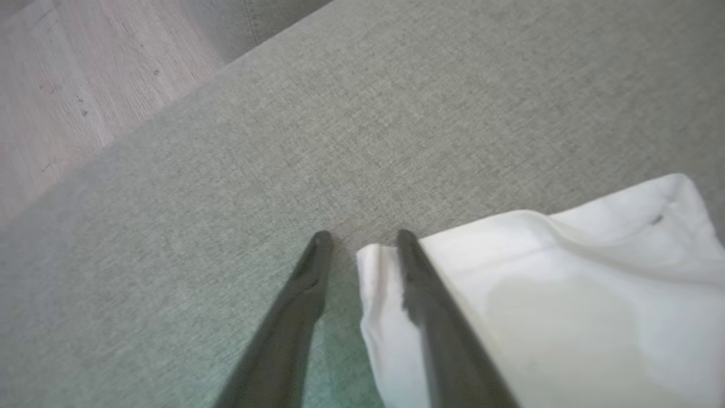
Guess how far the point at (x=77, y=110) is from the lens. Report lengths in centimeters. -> roughly 51 cm
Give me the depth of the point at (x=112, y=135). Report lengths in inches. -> roughly 20 in
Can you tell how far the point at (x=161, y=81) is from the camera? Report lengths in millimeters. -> roughly 511 mm
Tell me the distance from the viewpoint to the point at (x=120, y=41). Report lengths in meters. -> roughly 0.52 m
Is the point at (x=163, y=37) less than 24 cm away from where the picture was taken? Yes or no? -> no
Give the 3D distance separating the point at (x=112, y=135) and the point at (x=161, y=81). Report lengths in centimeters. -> roughly 14 cm
